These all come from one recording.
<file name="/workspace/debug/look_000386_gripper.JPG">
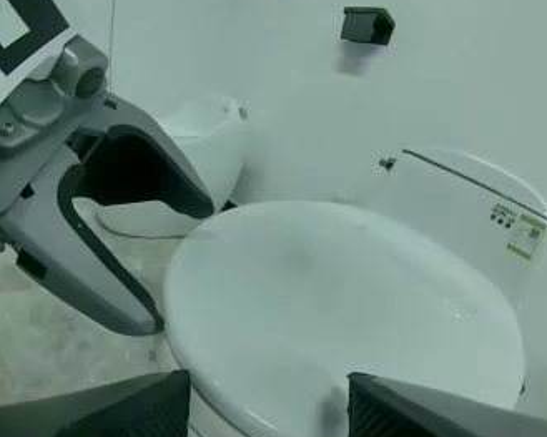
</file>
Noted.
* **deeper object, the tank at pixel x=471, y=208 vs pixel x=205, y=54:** pixel x=205, y=54
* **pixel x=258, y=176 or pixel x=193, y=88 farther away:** pixel x=193, y=88
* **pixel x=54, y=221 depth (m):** 0.082
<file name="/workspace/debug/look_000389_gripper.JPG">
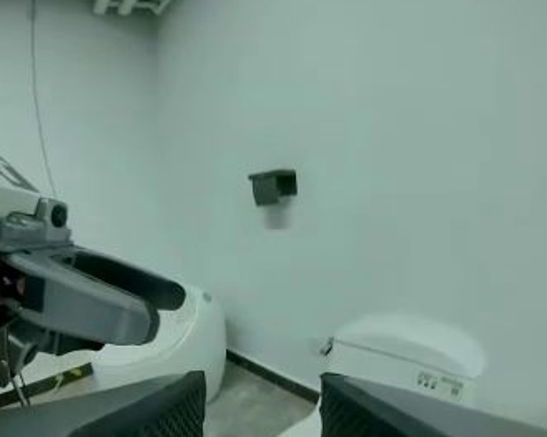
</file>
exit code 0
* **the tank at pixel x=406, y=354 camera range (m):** 0.500
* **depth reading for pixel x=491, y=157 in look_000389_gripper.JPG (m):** 0.587
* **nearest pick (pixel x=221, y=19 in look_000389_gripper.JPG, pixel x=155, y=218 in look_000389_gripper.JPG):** pixel x=221, y=19 in look_000389_gripper.JPG
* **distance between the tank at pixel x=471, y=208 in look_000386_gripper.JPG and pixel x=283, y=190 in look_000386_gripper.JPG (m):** 0.850
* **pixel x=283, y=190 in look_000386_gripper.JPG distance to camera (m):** 1.198
